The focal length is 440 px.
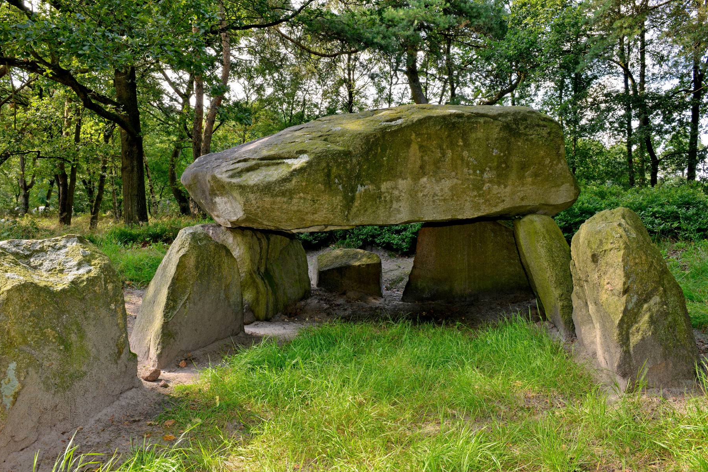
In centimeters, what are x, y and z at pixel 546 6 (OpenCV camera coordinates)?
(626, -747, 1446)

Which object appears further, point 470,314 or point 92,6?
point 92,6

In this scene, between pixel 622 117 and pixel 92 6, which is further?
pixel 622 117

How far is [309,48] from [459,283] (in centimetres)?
952

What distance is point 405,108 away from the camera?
4868 mm

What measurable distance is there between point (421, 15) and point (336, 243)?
5.82m

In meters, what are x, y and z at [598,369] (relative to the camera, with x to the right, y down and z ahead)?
(1.88, 1.03, 3.42)

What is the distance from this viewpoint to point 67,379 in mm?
2690

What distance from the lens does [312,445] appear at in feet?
8.61

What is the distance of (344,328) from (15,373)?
2955 millimetres

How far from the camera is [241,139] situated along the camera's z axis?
1760 cm

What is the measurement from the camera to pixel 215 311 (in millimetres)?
4351

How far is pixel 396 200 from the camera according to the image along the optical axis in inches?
181

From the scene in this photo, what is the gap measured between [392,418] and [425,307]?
3.33 metres

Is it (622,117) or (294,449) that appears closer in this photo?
(294,449)

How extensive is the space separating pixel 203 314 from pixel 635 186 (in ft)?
41.3

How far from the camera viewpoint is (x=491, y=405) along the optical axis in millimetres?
3110

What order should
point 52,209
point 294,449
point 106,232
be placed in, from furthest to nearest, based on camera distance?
point 52,209
point 106,232
point 294,449

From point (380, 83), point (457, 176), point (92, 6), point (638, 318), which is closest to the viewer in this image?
point (638, 318)

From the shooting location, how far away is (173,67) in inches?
371

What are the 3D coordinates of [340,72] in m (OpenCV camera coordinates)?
(-0.49, -5.73, 15.37)

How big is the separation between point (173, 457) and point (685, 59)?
12240 millimetres

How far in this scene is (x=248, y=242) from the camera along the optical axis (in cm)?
551
